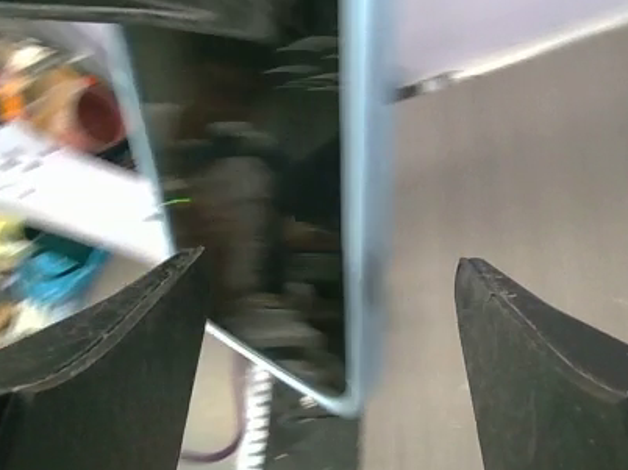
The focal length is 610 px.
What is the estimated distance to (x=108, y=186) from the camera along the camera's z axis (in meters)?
0.463

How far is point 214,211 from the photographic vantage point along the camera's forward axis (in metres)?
0.165

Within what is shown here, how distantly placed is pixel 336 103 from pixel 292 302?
0.211 ft

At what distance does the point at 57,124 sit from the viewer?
629 mm

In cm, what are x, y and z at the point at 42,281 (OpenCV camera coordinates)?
(-34.9, 5.9, 80.7)

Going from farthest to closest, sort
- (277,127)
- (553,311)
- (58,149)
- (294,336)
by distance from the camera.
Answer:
(58,149) → (294,336) → (277,127) → (553,311)

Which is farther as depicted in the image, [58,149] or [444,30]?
[444,30]

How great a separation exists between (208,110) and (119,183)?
34.2cm

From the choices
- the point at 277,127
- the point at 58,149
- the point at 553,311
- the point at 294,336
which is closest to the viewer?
the point at 553,311

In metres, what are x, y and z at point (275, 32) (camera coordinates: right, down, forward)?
(-0.007, -0.039, 0.115)

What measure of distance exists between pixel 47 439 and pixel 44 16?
0.096 meters

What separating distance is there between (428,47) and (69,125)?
0.404 m

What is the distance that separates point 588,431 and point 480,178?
20.24 inches

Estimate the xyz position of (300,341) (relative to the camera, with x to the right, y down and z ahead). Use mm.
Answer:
(-4, 29, 173)

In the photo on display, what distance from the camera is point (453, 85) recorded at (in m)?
0.636

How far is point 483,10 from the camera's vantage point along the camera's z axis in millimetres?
636

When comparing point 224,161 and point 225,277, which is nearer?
point 224,161

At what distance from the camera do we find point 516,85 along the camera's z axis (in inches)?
23.10

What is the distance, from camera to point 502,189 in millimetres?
544

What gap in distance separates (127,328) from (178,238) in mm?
84

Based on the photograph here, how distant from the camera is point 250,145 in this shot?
5.69 inches

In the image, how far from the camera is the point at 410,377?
0.517 metres

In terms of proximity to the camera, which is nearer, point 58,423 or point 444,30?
point 58,423
